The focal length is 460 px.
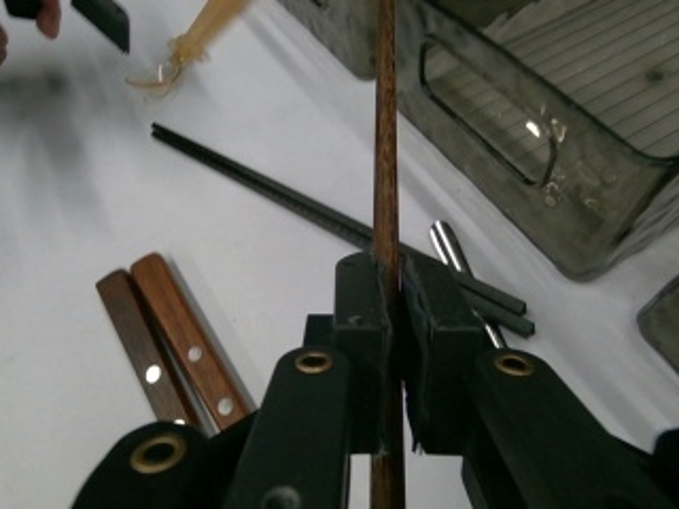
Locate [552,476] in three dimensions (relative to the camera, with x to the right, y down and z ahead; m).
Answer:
(0.022, 0.023, 0.048)

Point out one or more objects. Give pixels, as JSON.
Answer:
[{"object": "clear amber-rimmed spoon", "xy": [194, 37]}, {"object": "thin brown chopstick", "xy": [385, 128]}]

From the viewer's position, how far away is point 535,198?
190 mm

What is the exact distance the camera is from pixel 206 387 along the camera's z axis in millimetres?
184

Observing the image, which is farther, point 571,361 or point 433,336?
point 571,361

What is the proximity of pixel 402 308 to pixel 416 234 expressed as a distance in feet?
0.433

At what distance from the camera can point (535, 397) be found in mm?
60

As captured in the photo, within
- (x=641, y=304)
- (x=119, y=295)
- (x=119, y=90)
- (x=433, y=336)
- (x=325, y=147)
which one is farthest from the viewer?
(x=119, y=90)

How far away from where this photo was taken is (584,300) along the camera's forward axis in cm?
19.2

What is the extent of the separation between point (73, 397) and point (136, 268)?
0.204 ft

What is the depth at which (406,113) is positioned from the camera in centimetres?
25.7

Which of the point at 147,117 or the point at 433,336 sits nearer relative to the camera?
the point at 433,336

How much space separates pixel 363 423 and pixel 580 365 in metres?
0.141

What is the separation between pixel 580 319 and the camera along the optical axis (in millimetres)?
188

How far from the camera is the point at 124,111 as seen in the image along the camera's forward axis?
0.990ft

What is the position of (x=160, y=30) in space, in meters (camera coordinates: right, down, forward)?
(-0.135, -0.169, 0.346)

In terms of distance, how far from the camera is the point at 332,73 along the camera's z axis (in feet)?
0.961

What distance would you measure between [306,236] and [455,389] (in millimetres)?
163
